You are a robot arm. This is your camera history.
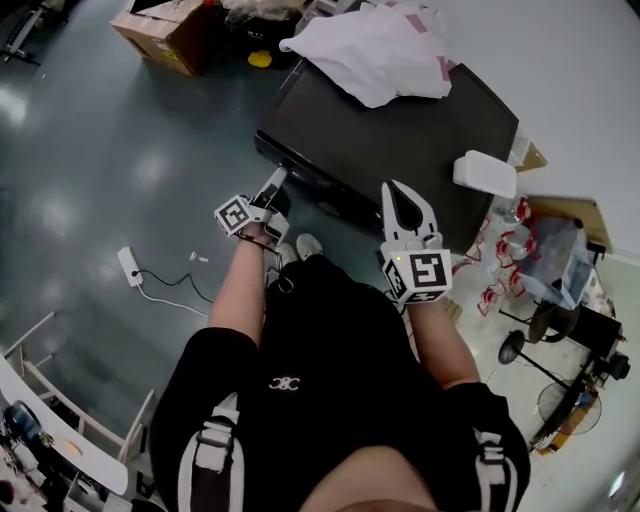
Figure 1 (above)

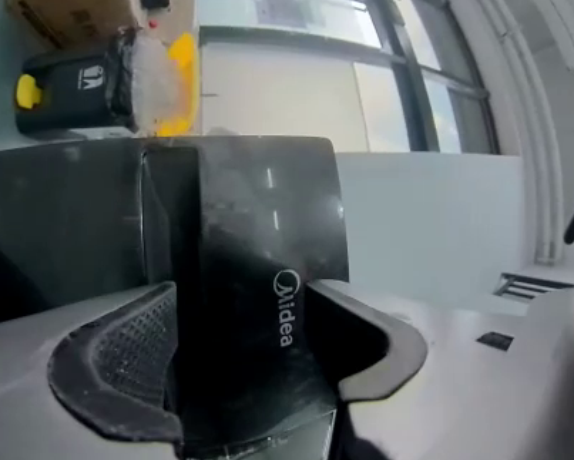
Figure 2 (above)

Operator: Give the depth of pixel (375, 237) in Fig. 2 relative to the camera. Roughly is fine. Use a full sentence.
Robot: Looking through the camera, pixel (375, 237) in Fig. 2 is about 4 feet away.
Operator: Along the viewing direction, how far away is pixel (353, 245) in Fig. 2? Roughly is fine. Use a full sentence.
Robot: The distance between the lens and pixel (353, 245) in Fig. 2 is 4 feet.
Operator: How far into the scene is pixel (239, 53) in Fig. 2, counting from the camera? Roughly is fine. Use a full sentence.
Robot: The photo places pixel (239, 53) in Fig. 2 at a depth of 4 feet.
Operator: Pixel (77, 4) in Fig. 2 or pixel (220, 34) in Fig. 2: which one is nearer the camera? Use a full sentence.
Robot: Of pixel (77, 4) in Fig. 2 and pixel (220, 34) in Fig. 2, nearest the camera position is pixel (77, 4) in Fig. 2.
